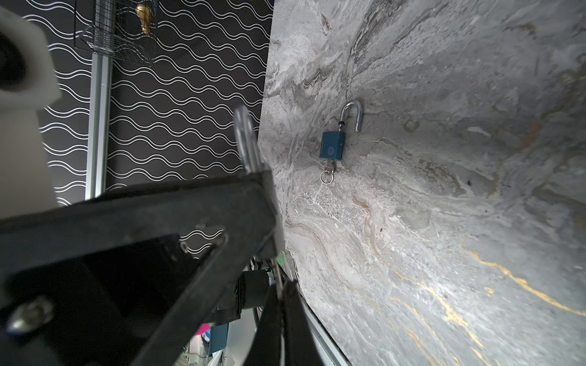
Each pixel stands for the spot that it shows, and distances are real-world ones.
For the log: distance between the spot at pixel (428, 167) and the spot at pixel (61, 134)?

27.8 inches

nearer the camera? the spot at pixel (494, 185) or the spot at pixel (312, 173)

the spot at pixel (494, 185)

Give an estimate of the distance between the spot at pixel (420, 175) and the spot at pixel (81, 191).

27.2 inches

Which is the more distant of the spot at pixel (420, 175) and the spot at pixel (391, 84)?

the spot at pixel (391, 84)

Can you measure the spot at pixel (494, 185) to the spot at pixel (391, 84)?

4.9 inches

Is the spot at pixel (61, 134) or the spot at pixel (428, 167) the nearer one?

the spot at pixel (428, 167)

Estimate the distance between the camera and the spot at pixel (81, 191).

19.6 inches

